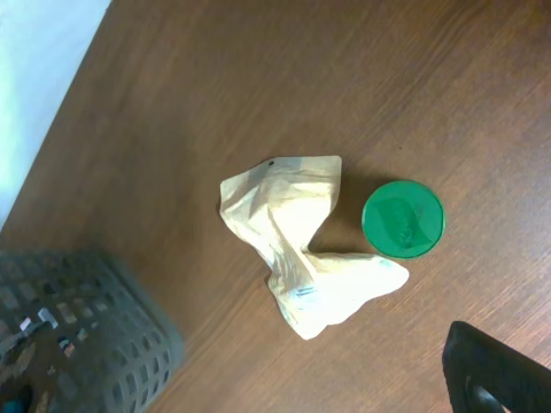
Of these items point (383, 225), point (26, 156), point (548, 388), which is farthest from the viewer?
point (26, 156)

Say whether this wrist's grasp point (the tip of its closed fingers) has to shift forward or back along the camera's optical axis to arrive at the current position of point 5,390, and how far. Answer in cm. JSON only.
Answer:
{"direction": "back", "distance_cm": 2.8}

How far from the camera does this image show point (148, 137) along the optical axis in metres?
0.504

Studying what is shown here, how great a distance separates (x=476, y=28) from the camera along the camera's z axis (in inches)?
14.32

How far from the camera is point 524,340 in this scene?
0.362m

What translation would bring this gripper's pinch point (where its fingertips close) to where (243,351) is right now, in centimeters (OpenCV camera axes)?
(-3.5, 14.9, 37.3)

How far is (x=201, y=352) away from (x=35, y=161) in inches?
16.27

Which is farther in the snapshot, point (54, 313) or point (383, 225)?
point (54, 313)

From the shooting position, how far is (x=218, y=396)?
0.485 meters

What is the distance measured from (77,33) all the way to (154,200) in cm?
26.6

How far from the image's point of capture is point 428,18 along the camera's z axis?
1.239ft

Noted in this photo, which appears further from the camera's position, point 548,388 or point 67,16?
point 67,16

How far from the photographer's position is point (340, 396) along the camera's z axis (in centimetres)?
42.7

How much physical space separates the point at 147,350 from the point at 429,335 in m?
0.312

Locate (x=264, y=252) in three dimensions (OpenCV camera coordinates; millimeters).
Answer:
(-13, 54, 432)

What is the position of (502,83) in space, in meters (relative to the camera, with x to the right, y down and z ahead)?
(0.212, -0.116, 0.359)

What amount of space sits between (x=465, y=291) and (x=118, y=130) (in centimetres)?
47.9

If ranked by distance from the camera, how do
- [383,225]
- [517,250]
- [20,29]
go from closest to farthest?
[383,225], [517,250], [20,29]

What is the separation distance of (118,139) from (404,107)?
0.382 metres

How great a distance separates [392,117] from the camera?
394mm

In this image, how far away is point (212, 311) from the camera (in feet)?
1.577

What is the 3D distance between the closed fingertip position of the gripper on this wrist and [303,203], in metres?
0.287

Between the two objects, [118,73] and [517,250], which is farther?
[118,73]

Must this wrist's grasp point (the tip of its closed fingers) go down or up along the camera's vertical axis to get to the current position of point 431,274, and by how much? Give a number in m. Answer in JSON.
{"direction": "down", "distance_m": 0.035}

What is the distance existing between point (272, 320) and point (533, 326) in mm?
263

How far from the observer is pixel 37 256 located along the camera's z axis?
1.363 ft

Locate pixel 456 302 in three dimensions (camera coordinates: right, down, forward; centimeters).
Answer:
(18.0, 9.6, 38.1)
